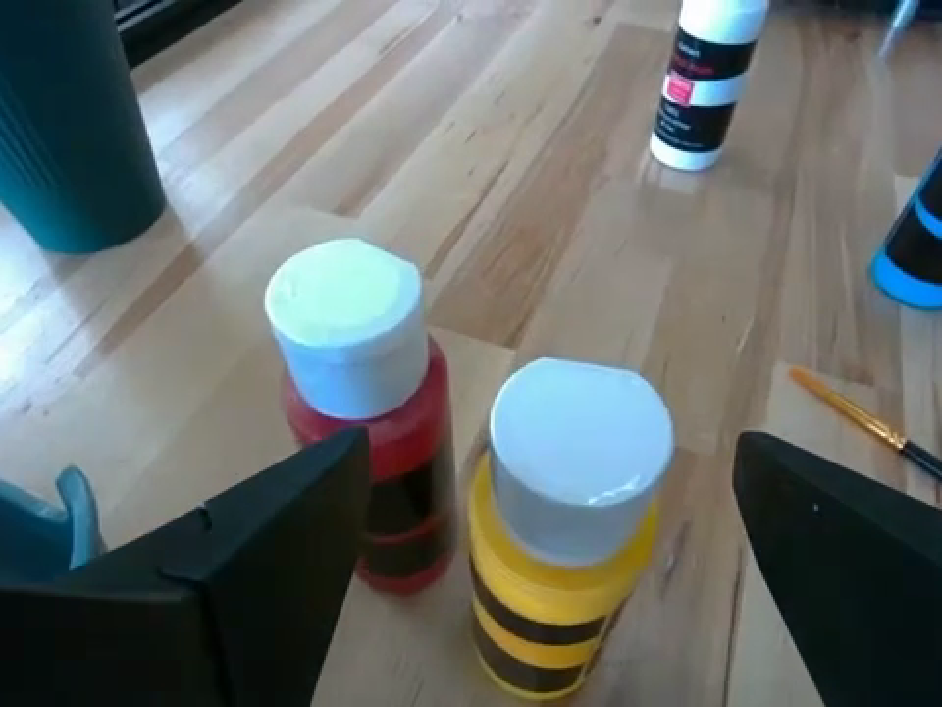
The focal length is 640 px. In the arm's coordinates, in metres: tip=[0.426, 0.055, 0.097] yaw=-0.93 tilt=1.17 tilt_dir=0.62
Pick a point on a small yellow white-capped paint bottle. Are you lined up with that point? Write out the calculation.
Small yellow white-capped paint bottle: at (570, 470)
Where the gripper would land if lowered straight down: (557, 469)
Offset right in the image ≈ 0.000 m
Offset up in the image ≈ -0.014 m
Image right, in the arm's axes = (cos(yaw), sin(yaw)) = (cos(-0.93), sin(-0.93)) = (0.598, -0.802)
Image up, in the arm's axes = (-sin(yaw), cos(yaw)) = (0.802, 0.598)
Move = offset right * image right + offset up * image up = 0.000 * (0.598, -0.802) + (-0.014) * (0.802, 0.598) = (-0.011, -0.008) m
Goal = tip + move = (0.426, 0.055) + (-0.011, -0.008) = (0.415, 0.047) m
Distance to move = sqrt((-0.011)^2 + (-0.008)^2) = 0.014 m
Lined up (within 0.02 m)? 0.014 < 0.02, so yes
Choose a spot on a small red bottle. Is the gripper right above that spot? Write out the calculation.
Small red bottle: at (344, 301)
Where the gripper would land if lowered straight down: (557, 469)
Offset right in the image ≈ -0.036 m
Offset up in the image ≈ 0.017 m
Image right, in the arm's axes = (cos(yaw), sin(yaw)) = (cos(-0.93), sin(-0.93)) = (0.598, -0.802)
Image up, in the arm's axes = (-sin(yaw), cos(yaw)) = (0.802, 0.598)
Move = offset right * image right + offset up * image up = -0.036 * (0.598, -0.802) + 0.017 * (0.802, 0.598) = (-0.008, 0.039) m
Goal = tip + move = (0.426, 0.055) + (-0.008, 0.039) = (0.418, 0.094) m
Distance to move = sqrt((-0.008)^2 + 0.039^2) = 0.040 m
Lined up (within 0.02 m)? 0.040 >= 0.02, so no
